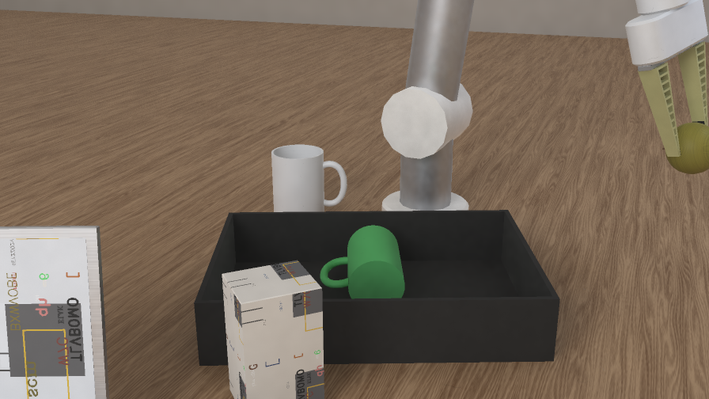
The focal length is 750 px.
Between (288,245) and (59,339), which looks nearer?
(59,339)

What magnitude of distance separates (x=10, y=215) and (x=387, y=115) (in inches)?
24.98

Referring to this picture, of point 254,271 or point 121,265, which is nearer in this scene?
point 254,271

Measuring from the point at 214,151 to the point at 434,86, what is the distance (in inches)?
25.12

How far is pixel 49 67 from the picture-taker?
2.477m

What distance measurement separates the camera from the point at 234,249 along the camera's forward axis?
1.032 m

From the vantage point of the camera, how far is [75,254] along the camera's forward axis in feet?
2.026

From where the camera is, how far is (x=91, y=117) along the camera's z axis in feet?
6.031

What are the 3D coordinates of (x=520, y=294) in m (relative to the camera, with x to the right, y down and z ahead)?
(0.206, 0.117, 0.937)

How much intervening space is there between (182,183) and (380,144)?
44.5 centimetres

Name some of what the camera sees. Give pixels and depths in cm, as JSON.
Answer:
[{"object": "mug", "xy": [369, 265], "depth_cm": 88.9}, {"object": "box", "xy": [274, 332], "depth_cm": 68.4}]

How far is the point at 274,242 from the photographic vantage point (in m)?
1.034

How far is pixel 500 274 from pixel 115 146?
3.082 feet

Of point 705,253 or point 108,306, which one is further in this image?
point 705,253

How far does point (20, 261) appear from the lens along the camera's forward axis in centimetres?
61.8

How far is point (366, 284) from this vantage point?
897 millimetres

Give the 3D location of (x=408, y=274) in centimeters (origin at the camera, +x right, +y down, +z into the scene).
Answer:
(7.2, 10.0, 100.7)

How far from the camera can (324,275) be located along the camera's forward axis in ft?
3.100
